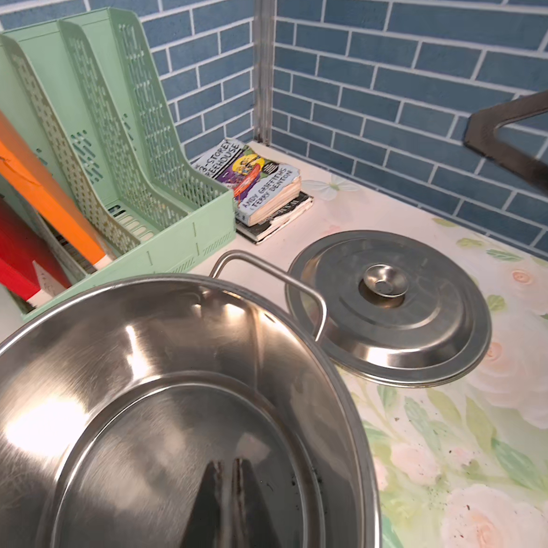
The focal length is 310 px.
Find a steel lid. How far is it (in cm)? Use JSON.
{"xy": [409, 324], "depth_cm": 39.7}
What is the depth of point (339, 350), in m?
0.396
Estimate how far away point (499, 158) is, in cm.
16.4
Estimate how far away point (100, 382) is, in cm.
30.4
